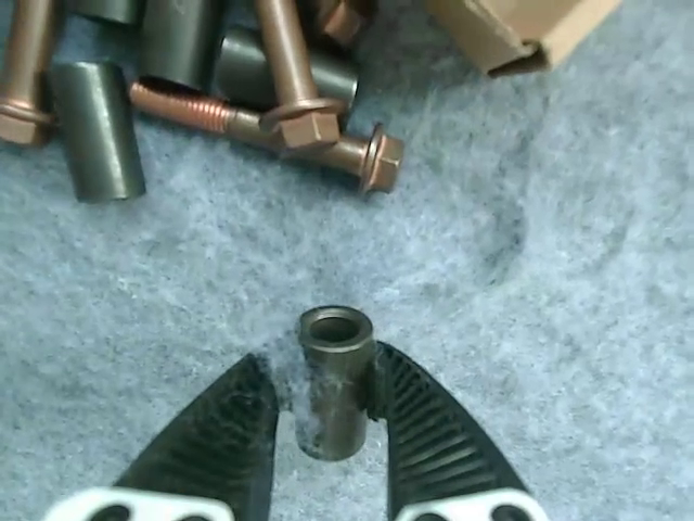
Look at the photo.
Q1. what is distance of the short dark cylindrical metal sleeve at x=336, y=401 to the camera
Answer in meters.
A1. 0.11

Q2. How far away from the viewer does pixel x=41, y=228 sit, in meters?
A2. 0.14

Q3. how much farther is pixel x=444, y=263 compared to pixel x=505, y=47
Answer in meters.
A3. 0.05

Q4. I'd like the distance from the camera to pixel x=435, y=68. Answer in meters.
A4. 0.13

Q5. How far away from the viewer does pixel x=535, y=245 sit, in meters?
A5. 0.14

